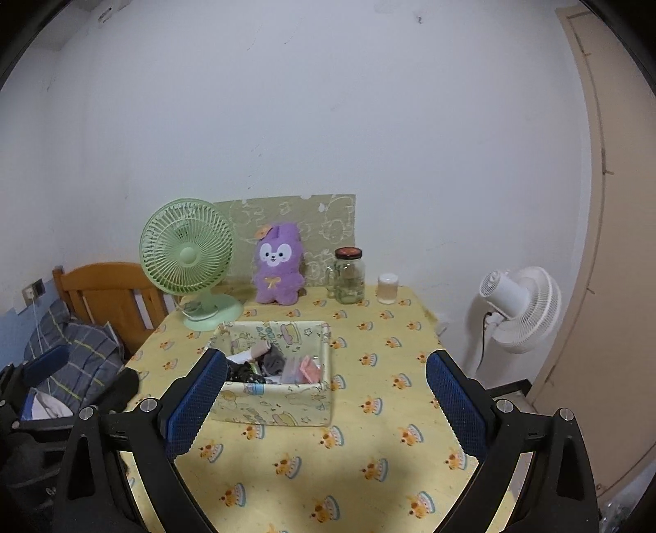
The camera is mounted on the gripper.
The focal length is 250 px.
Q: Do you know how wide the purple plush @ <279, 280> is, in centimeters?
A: Roughly 12.1 centimeters
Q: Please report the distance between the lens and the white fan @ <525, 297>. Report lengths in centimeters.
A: Roughly 58.9 centimeters
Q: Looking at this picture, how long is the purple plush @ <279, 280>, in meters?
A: Roughly 0.219 meters
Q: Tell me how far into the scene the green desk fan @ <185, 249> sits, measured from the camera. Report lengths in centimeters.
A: Roughly 44.7 centimeters
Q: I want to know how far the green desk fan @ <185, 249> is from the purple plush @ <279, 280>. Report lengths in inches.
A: Roughly 10.8 inches
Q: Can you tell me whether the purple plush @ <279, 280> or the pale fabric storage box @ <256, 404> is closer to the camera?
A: The pale fabric storage box
